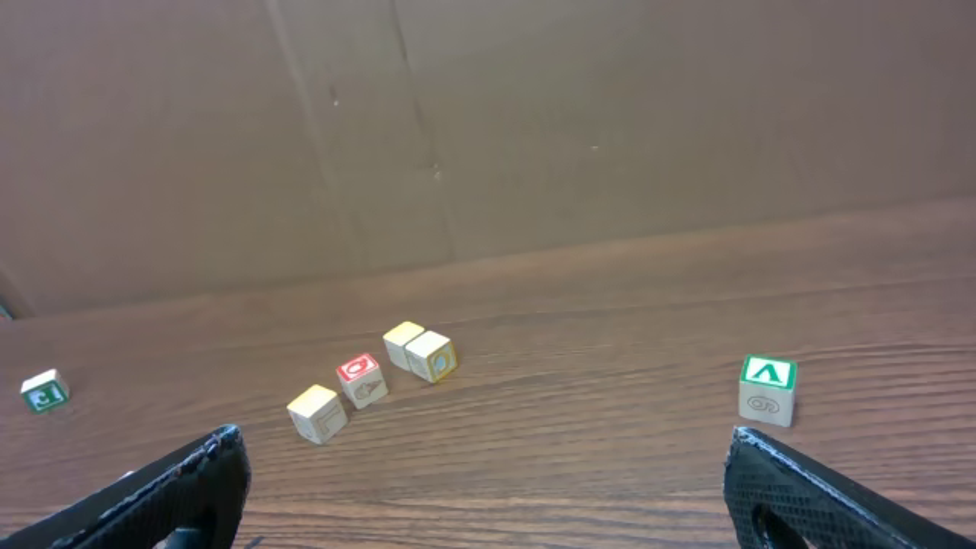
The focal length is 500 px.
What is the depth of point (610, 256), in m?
0.575
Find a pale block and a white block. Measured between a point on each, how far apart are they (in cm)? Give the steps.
Pale block: at (432, 357), depth ≈ 42.0 cm
White block: at (360, 375), depth ≈ 41.0 cm
Difference across the image ≈ 6.0 cm
Depth difference = 42.0 − 41.0 = 1.0 cm
Straight-line distance = √(difference across the image² + depth difference²) = √(6.0² + 1.0²) = 6.1 cm
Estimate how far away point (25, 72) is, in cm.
65.1
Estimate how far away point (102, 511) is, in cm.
6.1
